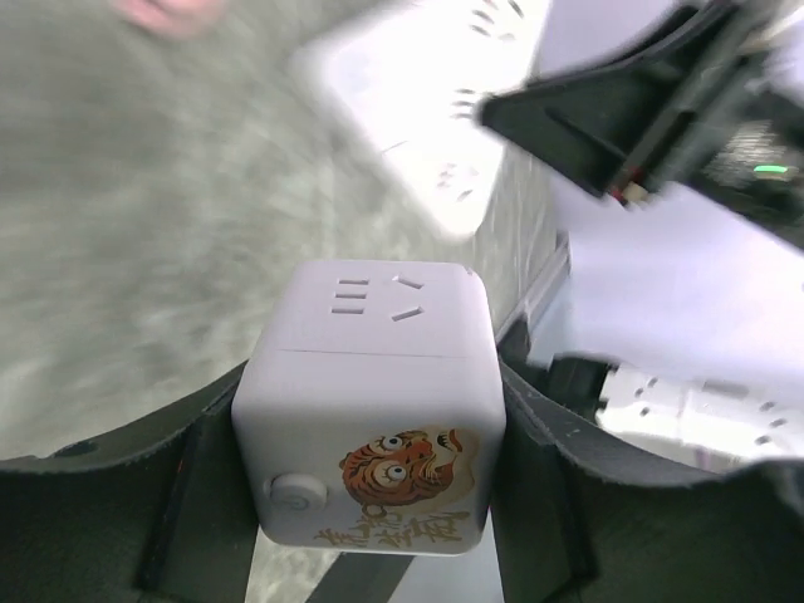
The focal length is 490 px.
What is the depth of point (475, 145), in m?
0.535
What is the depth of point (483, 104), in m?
0.265
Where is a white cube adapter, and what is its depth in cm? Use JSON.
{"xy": [369, 408], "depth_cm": 9.5}
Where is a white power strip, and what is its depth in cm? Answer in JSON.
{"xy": [406, 72], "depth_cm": 42.5}
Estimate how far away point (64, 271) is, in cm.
24.0
